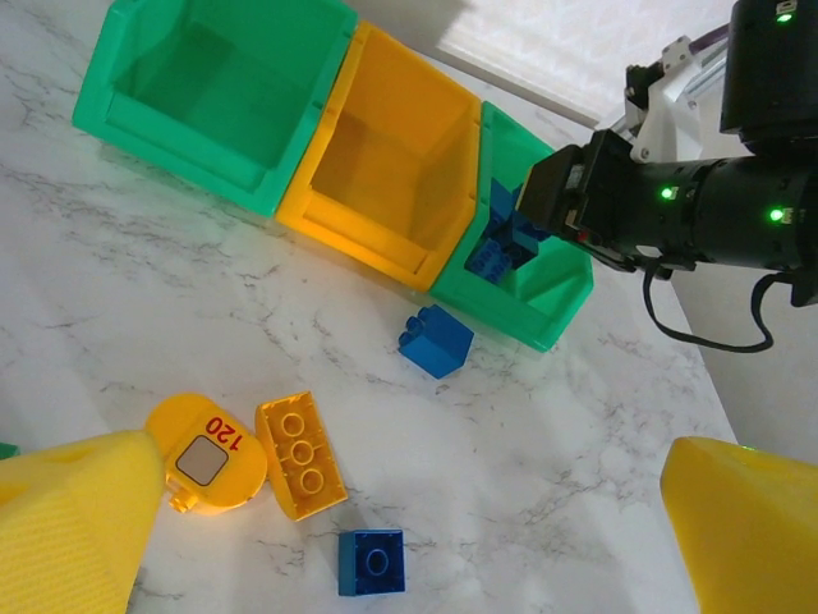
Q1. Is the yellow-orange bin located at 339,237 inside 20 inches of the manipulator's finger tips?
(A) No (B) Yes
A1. B

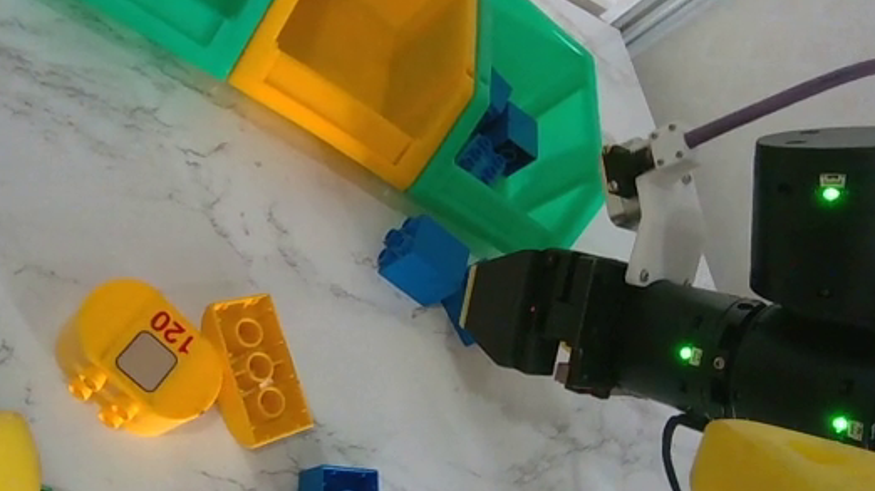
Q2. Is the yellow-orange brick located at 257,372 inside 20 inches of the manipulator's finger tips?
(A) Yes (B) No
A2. A

